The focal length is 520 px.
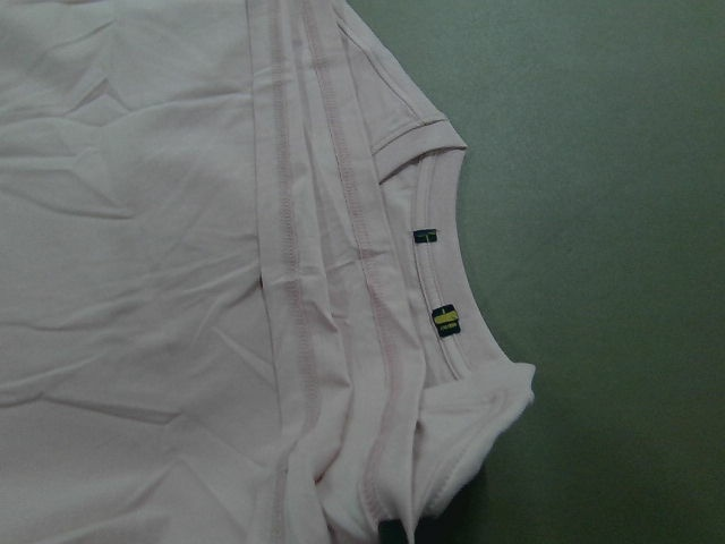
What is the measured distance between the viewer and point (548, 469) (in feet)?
0.824

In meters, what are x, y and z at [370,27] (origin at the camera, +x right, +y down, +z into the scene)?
(0.004, -0.155, 0.334)

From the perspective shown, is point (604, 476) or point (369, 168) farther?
point (369, 168)

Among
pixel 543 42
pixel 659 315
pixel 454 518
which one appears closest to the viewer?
pixel 454 518

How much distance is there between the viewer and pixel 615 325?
0.271 meters

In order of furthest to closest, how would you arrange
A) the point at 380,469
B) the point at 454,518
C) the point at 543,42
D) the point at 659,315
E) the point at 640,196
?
the point at 543,42, the point at 640,196, the point at 659,315, the point at 454,518, the point at 380,469

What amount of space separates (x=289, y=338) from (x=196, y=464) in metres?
0.076

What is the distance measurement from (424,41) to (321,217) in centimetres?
13.3

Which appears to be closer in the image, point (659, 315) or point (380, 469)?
point (380, 469)

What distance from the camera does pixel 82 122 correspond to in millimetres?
321

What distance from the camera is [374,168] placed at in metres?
0.304

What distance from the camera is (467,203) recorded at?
0.295 m

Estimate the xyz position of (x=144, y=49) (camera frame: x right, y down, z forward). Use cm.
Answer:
(-14.1, -14.2, 33.6)

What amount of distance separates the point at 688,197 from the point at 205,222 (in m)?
0.271

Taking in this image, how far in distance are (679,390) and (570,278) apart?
0.075 metres

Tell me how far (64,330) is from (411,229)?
7.74 inches

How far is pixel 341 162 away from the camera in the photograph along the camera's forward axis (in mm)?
306

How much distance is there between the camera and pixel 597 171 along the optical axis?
29.7cm

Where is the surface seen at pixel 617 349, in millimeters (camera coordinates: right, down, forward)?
(130, 40, 267)

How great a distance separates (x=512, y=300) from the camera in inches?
10.89

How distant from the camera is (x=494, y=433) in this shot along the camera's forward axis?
208mm

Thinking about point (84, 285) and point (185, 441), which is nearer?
point (185, 441)

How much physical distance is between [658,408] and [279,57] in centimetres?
29.3
